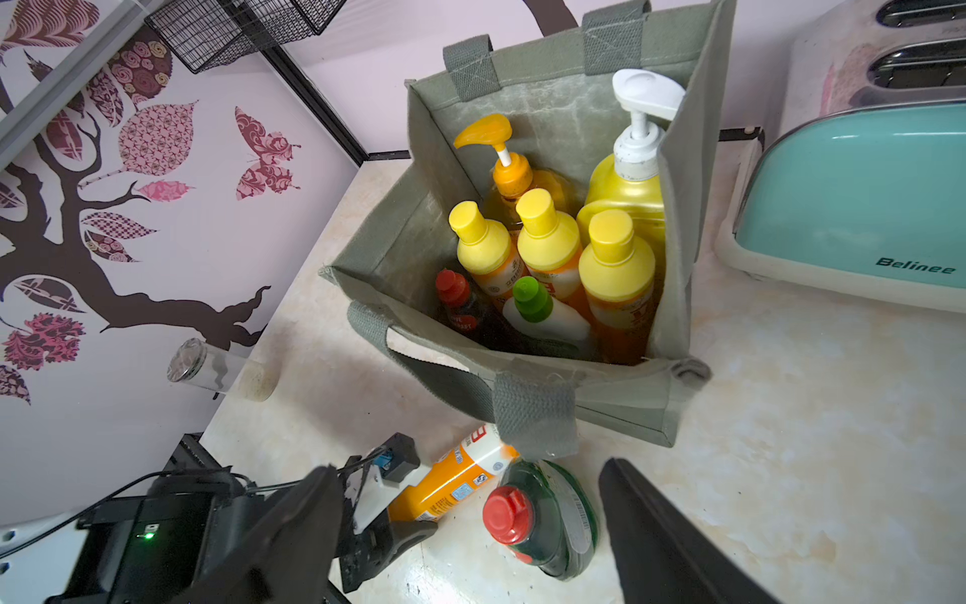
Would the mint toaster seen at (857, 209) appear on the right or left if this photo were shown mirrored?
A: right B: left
B
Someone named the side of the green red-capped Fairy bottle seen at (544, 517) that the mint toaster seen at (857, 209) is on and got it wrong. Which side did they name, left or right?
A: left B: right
A
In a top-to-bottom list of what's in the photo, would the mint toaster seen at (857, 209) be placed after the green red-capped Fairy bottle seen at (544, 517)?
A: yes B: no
B
